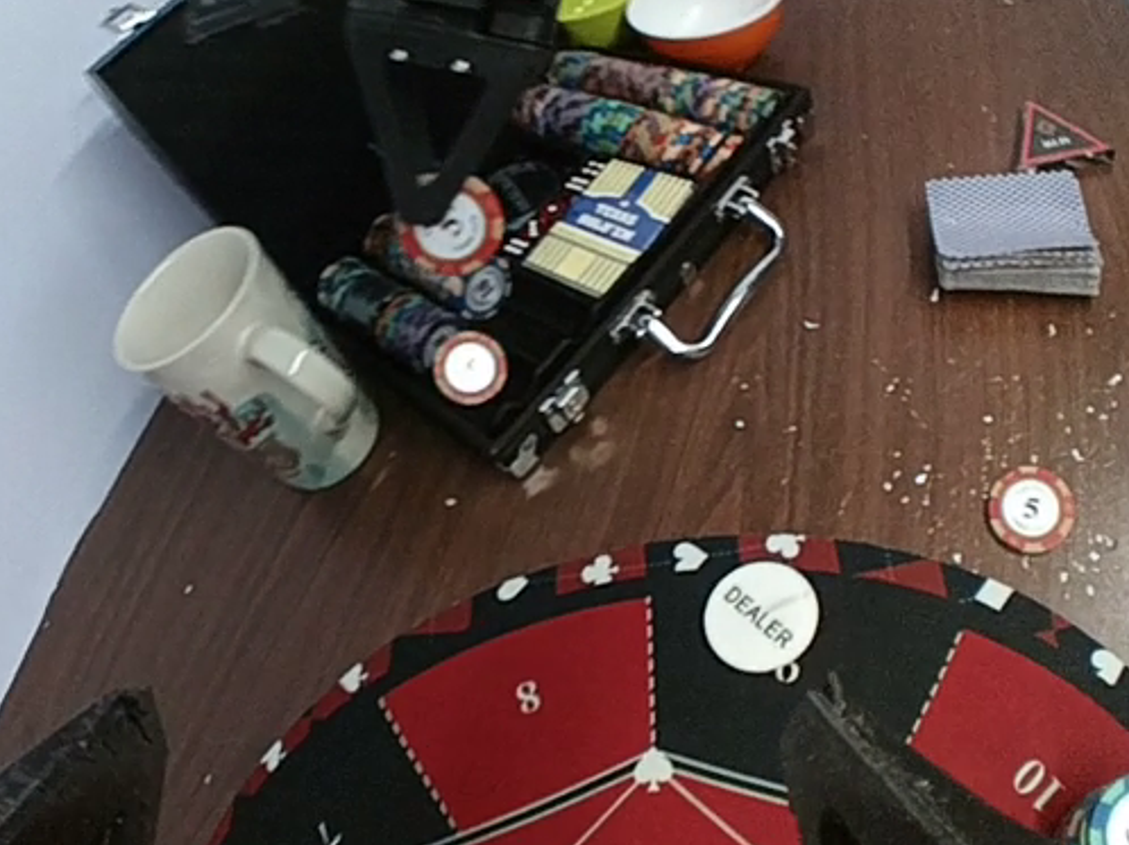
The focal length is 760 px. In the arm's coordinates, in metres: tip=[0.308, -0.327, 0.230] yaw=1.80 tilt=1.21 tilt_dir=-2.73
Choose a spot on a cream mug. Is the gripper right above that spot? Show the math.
Cream mug: at (214, 329)
Where the gripper would land: (720, 839)
Offset right in the picture ~ -0.164 m
Offset up in the picture ~ 0.204 m
Picture right, in the arm's axes = (cos(yaw), sin(yaw)) = (cos(1.80), sin(1.80)) = (-0.227, 0.974)
Picture up, in the arm's axes = (-sin(yaw), cos(yaw)) = (-0.974, -0.227)
Move = offset right * picture right + offset up * picture up = -0.164 * (-0.227, 0.974) + 0.204 * (-0.974, -0.227) = (-0.161, -0.206) m
Goal = tip + move = (0.308, -0.327) + (-0.161, -0.206) = (0.147, -0.533) m
Length of the move = sqrt((-0.161)**2 + (-0.206)**2) = 0.261 m
Lined up (within 0.02 m)? 0.261 >= 0.02, so no
